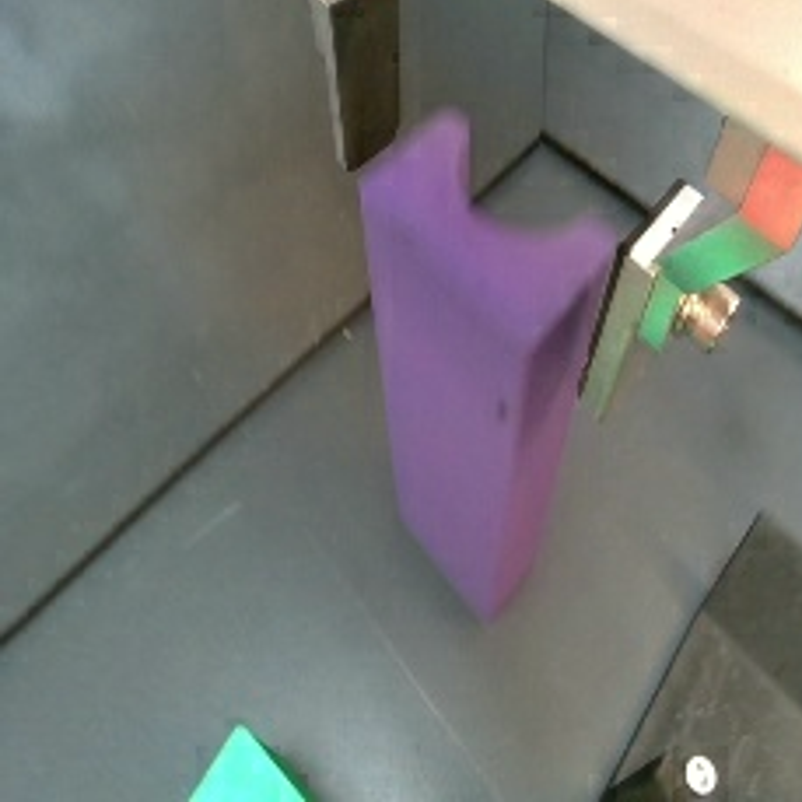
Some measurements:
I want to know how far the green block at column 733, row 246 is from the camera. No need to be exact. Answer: Maybe 0.10m.
